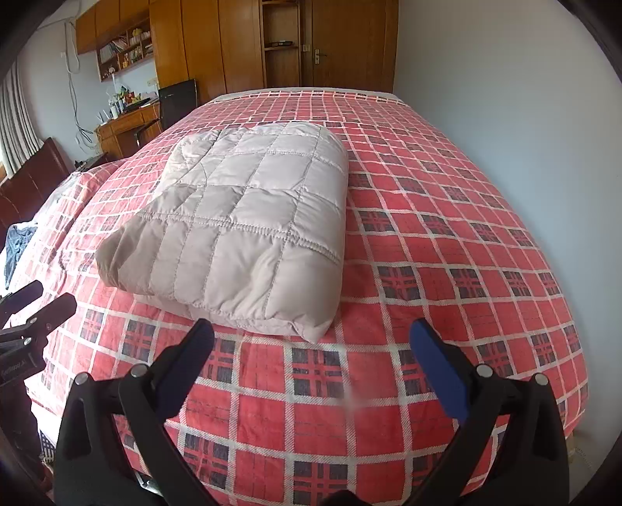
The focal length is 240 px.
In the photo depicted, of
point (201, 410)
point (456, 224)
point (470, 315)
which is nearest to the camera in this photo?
point (201, 410)

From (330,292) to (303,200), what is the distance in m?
0.079

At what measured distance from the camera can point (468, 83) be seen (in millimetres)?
849

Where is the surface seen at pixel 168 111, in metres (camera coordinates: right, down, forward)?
(-1.355, -1.377, 1.677)

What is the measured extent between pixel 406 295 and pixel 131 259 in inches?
10.23

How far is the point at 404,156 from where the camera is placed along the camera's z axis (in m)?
0.431

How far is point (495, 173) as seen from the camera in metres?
0.831

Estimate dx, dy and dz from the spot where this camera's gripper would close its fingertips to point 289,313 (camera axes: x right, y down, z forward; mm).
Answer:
(-15, 2, 26)

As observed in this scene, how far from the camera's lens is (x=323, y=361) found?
18.5cm

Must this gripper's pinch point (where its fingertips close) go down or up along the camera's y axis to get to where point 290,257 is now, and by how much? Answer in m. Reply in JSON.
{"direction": "up", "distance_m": 0.035}

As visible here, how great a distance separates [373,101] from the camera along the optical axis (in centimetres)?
78.0

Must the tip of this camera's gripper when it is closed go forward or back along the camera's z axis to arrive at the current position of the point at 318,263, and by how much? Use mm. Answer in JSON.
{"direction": "forward", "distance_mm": 37}

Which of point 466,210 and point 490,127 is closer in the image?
point 466,210

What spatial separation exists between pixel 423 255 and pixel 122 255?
31.7 cm

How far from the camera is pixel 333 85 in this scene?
2146mm

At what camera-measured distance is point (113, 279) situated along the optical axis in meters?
0.157

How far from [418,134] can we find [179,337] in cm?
66.6

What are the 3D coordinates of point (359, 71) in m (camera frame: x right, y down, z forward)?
(0.537, -2.006, 2.002)

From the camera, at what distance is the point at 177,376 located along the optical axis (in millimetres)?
68

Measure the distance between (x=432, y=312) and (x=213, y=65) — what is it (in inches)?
95.16

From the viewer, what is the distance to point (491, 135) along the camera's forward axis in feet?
2.633

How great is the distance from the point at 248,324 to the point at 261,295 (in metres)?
0.046

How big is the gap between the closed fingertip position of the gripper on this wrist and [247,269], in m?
0.063

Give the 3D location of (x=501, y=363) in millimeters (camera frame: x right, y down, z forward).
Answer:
(197, 112, 168)

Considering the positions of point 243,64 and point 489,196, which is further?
point 243,64

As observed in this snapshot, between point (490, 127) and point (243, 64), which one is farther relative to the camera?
point (243, 64)

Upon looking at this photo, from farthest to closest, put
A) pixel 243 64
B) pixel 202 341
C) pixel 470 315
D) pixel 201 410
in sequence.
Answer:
pixel 243 64
pixel 470 315
pixel 201 410
pixel 202 341
